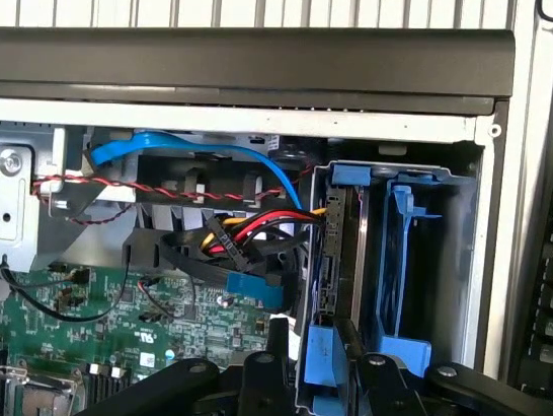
**Range to the spot at [279, 137]? Answer in centimetres. Reply in plain English.**
Around 19.8 centimetres.

**What's the straight distance from the spot at [155, 316] over to the spot at [32, 52]? Answer in centimetres. Reply in plain English.**
My estimate is 22.2 centimetres.

**Can you tell if the spot at [337, 37] is more than 8 centimetres away from the camera? Answer yes or no.**
Yes.

**Out of the spot at [32, 52] and the spot at [155, 316], which is closer in? Reply in plain English.**
The spot at [32, 52] is closer to the camera.

**Depth estimate for the spot at [162, 90], please. Answer in centimetres. Reply in plain English.**
Approximately 18.0 centimetres.

**Say whether the spot at [208, 126] sits closer to the lens than the spot at [36, 238] does. Answer yes or no.**
Yes.

